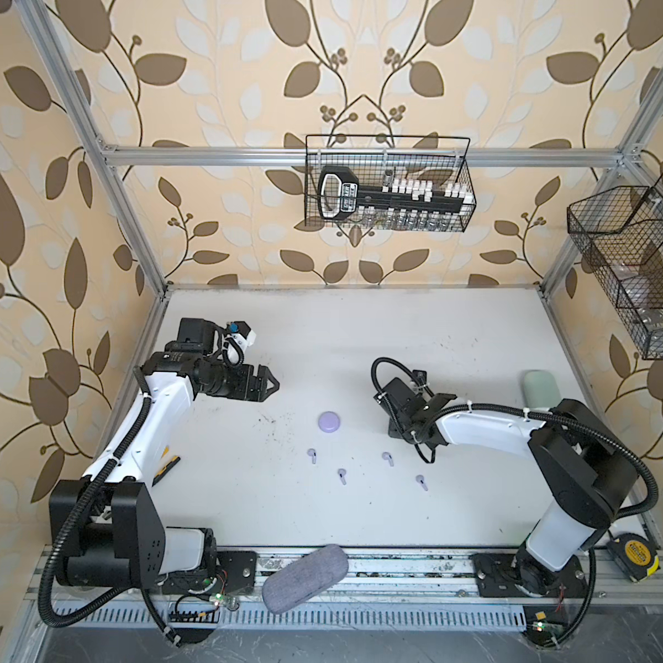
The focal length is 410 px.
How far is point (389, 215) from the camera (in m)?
0.879
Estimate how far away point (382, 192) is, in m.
0.837
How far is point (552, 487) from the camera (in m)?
0.494
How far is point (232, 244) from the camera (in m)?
1.149
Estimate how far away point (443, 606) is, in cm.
72.1
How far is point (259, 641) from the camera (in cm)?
69.1
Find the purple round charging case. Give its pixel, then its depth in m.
(329, 421), 0.941 m
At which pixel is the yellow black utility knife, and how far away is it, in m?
(177, 458), 0.892 m
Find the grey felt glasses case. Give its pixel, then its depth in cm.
(322, 567), 72.8 cm
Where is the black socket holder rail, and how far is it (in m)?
(342, 195), 0.849 m
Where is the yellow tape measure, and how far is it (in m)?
(638, 557), 0.743 m
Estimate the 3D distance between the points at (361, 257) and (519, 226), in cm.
43.3
